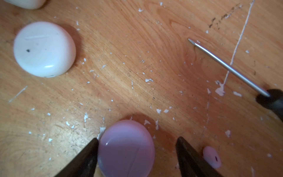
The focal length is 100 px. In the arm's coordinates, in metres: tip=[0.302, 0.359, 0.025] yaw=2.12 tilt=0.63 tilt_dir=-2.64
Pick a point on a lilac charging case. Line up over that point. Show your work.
Lilac charging case: pixel (125, 148)
Spot straight below the gripper: (137, 142)
Gap right in the image ≈ -0.009 m
Gap up in the image ≈ 0.000 m
Image right, in the arm's axes = (cos(yaw), sin(yaw)) = (cos(2.12), sin(2.12)) = (-0.522, 0.853)
Image up, in the arm's axes = (-sin(yaw), cos(yaw)) = (-0.853, -0.522)
Move = gap right × image right + gap up × image up = -0.009 × (-0.522, 0.853) + 0.000 × (-0.853, -0.522) = (0.005, -0.008) m
New position = tip + move = (0.302, 0.359) + (0.005, -0.008) = (0.307, 0.351) m
Length of the move = √(0.005² + (-0.008)²) = 0.009 m
Lined up before moving (within 0.02 m)? 0.009 < 0.02, so yes
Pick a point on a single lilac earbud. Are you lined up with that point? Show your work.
Single lilac earbud: pixel (212, 157)
Spot straight below the gripper: (137, 142)
Gap right in the image ≈ 0.072 m
Gap up in the image ≈ -0.014 m
Image right, in the arm's axes = (cos(yaw), sin(yaw)) = (cos(2.12), sin(2.12)) = (-0.522, 0.853)
Image up, in the arm's axes = (-sin(yaw), cos(yaw)) = (-0.853, -0.522)
Move = gap right × image right + gap up × image up = 0.072 × (-0.522, 0.853) + (-0.014) × (-0.853, -0.522) = (-0.026, 0.069) m
New position = tip + move = (0.302, 0.359) + (-0.026, 0.069) = (0.276, 0.428) m
Length of the move = √((-0.026)² + 0.069²) = 0.074 m
Lined up (within 0.02 m)? 0.074 ≥ 0.02, so no
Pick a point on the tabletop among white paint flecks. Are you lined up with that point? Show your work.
Tabletop among white paint flecks: pixel (220, 90)
Spot straight below the gripper: (137, 142)
Gap right in the image ≈ 0.096 m
Gap up in the image ≈ 0.046 m
Image right, in the arm's axes = (cos(yaw), sin(yaw)) = (cos(2.12), sin(2.12)) = (-0.522, 0.853)
Image up, in the arm's axes = (-sin(yaw), cos(yaw)) = (-0.853, -0.522)
Move = gap right × image right + gap up × image up = 0.096 × (-0.522, 0.853) + 0.046 × (-0.853, -0.522) = (-0.089, 0.058) m
New position = tip + move = (0.302, 0.359) + (-0.089, 0.058) = (0.213, 0.417) m
Length of the move = √((-0.089)² + 0.058²) = 0.106 m
Lined up (within 0.02 m)? 0.106 ≥ 0.02, so no
